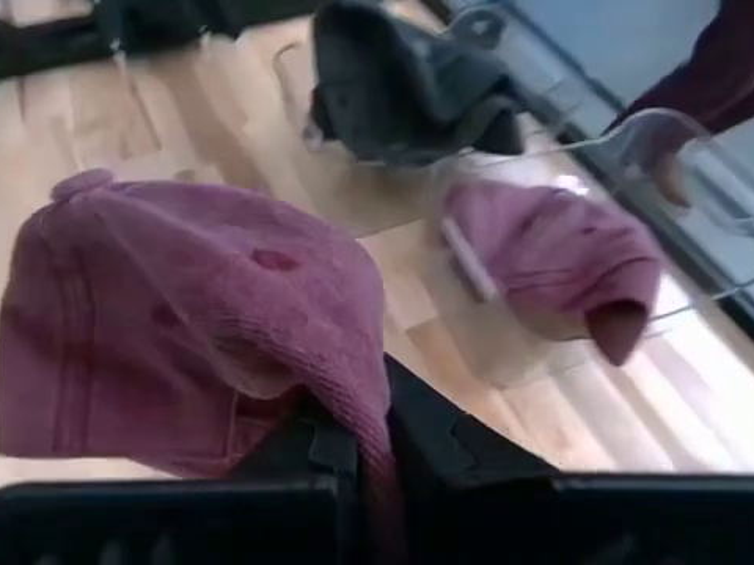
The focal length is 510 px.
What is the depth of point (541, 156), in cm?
55.7
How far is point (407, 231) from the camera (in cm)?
49.4
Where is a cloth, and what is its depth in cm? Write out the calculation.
Pixel: (561, 248)
Opposite edges: (451, 191), (652, 305)
Size in pixels = √((652 - 451)² + (305 - 191)²) = 231 px
Real size ≈ 15.7 cm
Distance = focal length × real size / size in pixels = 510 × 15.7 / 231 = 34.7 cm
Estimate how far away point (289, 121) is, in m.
0.577
